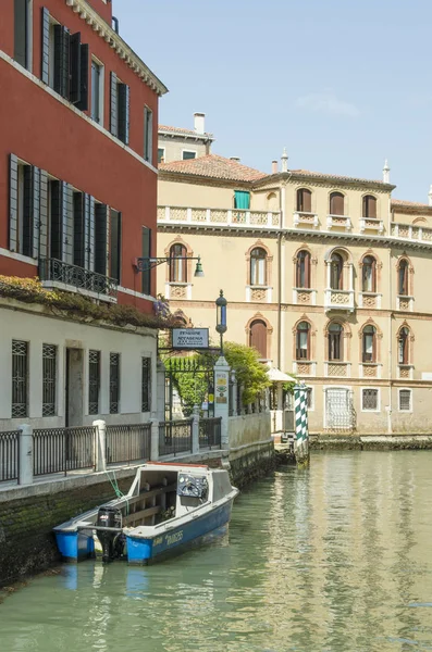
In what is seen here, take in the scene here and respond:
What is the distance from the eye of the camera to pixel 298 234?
48250mm

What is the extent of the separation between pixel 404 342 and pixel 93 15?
1276 inches

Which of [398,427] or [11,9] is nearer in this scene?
[11,9]

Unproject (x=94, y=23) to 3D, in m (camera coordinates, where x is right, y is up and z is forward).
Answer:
(-2.40, 5.97, 21.59)

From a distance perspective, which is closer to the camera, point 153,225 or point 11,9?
point 11,9

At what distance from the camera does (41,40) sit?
1898 centimetres

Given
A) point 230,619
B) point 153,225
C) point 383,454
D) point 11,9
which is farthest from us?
point 383,454

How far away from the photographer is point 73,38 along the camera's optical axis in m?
20.2

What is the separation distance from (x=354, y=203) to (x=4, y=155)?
110 feet

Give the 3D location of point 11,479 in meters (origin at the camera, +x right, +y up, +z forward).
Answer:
(-2.79, -2.10, 14.95)

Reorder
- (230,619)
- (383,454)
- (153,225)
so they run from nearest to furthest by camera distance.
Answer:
(230,619) → (153,225) → (383,454)

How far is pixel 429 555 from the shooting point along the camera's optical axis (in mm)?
18250

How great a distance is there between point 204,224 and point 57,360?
27302 mm

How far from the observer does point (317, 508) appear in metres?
25.1

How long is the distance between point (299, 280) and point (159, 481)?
30.5m

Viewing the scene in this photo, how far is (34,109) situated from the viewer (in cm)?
1878

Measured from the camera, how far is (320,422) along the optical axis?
48.3m

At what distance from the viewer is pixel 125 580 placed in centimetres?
1493

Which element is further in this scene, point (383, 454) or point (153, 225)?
point (383, 454)

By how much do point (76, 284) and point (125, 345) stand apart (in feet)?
11.8

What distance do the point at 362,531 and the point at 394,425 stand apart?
29.1 m

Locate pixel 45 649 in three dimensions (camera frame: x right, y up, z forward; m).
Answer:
(-1.83, -3.46, 11.73)

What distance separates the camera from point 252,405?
35.1m
